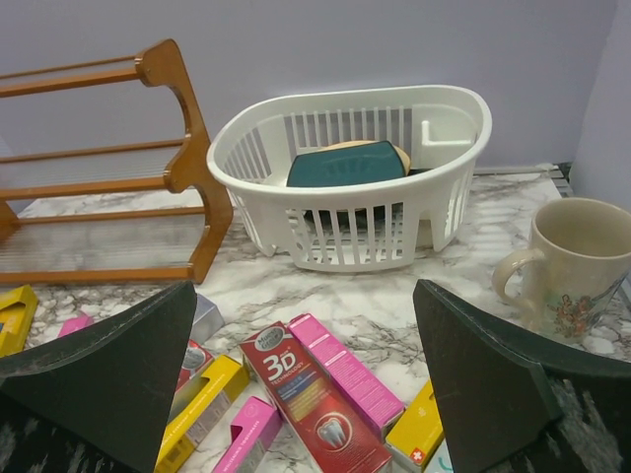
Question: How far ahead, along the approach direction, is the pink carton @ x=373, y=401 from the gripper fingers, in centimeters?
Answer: 4 centimeters

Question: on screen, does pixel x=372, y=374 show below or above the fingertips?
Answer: Below

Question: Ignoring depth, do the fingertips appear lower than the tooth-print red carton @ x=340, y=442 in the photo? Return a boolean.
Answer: False

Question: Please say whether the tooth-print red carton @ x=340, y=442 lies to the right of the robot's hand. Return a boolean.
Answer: True

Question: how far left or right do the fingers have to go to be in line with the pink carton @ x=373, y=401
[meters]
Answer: Right by 0.06 meters

